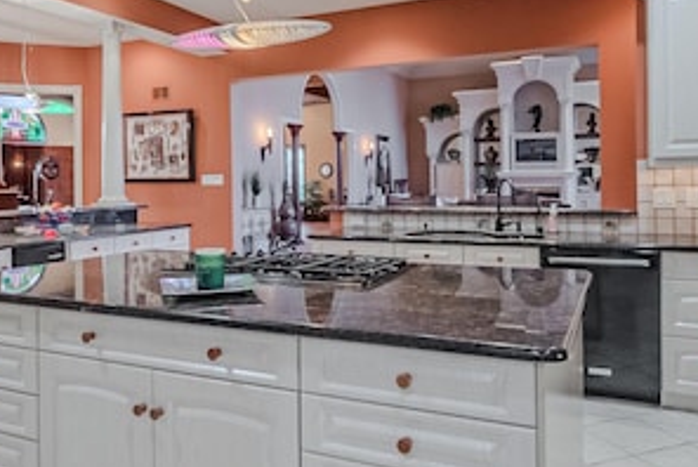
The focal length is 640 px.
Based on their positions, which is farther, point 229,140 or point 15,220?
point 229,140

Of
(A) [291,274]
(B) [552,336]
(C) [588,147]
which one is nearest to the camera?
(B) [552,336]

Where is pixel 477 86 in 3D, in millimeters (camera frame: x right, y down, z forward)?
(2475, -2890, 12076)

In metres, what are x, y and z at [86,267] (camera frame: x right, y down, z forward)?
(-1.10, 0.13, 2.67)

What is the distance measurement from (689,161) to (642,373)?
1.21m

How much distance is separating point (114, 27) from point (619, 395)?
4.77 meters

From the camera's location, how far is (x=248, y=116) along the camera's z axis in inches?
294

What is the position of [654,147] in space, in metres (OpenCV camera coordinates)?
(1.74, -0.51, 3.62)

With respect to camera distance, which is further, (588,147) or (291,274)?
(588,147)

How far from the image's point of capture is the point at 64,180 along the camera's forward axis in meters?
13.4

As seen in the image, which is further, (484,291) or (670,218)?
(670,218)

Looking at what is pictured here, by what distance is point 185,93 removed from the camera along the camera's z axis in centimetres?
685

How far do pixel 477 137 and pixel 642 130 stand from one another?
7418mm

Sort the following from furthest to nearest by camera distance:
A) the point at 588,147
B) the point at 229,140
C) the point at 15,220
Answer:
the point at 588,147, the point at 229,140, the point at 15,220

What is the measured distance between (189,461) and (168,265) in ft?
3.58

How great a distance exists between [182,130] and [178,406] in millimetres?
5467

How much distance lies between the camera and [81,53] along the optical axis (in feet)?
24.4

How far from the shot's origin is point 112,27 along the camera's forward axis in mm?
5347

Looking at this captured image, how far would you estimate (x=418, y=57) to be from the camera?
573 centimetres

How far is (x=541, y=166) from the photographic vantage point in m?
10.1

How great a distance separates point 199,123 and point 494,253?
4081 millimetres

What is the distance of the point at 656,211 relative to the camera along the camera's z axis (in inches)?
154

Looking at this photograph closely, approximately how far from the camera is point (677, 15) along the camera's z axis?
136 inches
